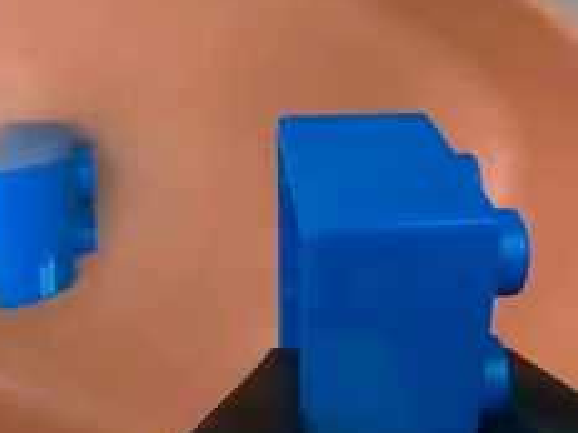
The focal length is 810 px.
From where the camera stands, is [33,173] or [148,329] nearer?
[33,173]

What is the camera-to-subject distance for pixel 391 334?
0.261ft

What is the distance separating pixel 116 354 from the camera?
242mm

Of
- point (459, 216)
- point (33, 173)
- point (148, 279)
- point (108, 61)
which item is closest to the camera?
point (459, 216)

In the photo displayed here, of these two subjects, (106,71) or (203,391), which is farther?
(203,391)

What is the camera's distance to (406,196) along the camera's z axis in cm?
8.1

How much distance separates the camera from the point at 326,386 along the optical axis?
81 millimetres

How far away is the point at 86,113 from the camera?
21.8 cm

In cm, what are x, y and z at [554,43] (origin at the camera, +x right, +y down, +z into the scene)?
(5.8, -3.7, 17.6)

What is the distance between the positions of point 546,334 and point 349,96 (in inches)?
3.46

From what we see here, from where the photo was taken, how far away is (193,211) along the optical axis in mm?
235

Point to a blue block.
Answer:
[379,376]

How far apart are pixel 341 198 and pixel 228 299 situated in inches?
6.73

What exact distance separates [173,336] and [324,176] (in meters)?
0.170

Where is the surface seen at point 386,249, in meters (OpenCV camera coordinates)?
(0.009, 0.003, 0.076)

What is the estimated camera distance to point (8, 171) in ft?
0.592

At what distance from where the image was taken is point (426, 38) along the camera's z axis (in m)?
0.230

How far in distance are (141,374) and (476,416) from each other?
0.576 ft
